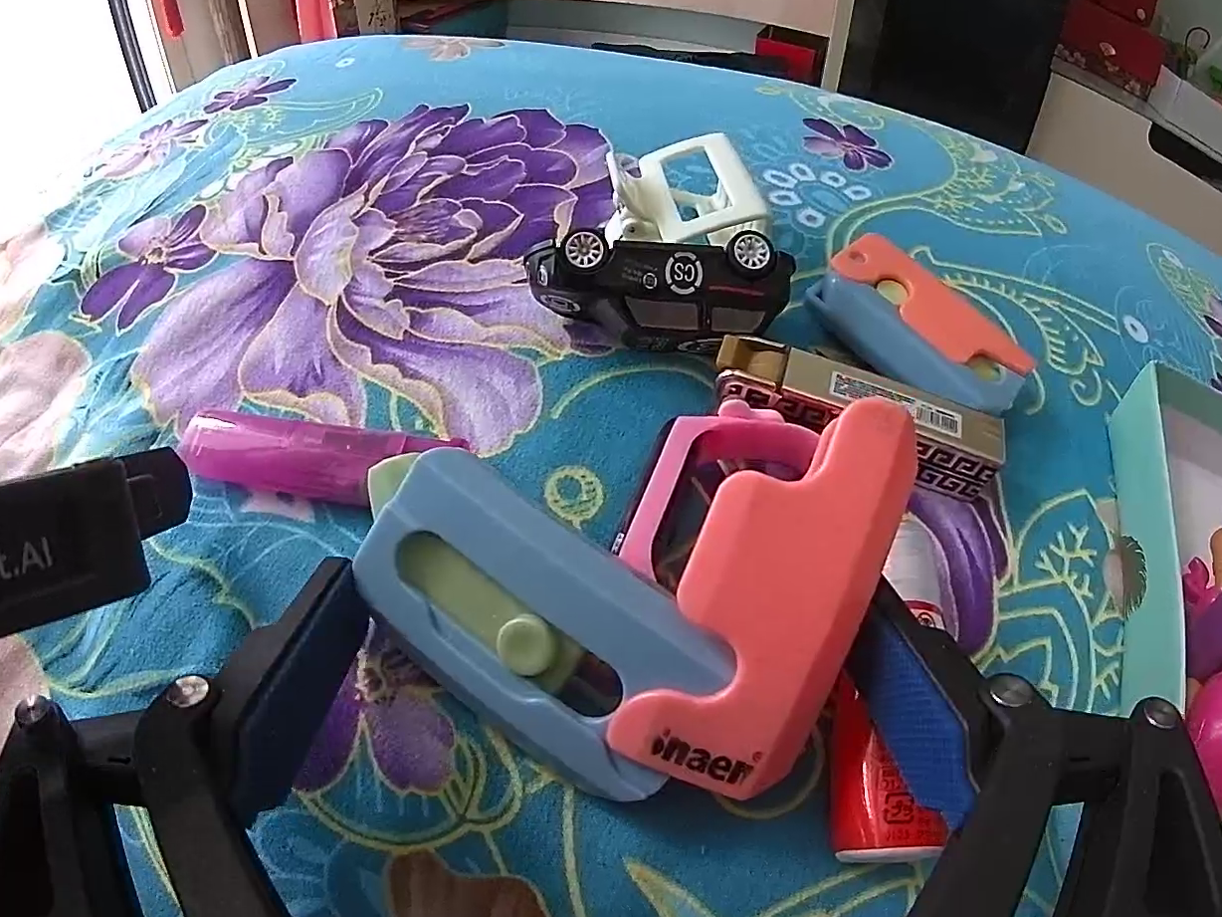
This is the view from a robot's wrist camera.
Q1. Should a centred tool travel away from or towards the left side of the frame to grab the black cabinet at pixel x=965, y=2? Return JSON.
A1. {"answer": "away from"}

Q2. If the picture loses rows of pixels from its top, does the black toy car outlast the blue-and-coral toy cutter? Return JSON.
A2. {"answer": "no"}

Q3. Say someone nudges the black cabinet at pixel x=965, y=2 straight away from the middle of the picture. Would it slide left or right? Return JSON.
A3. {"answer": "right"}

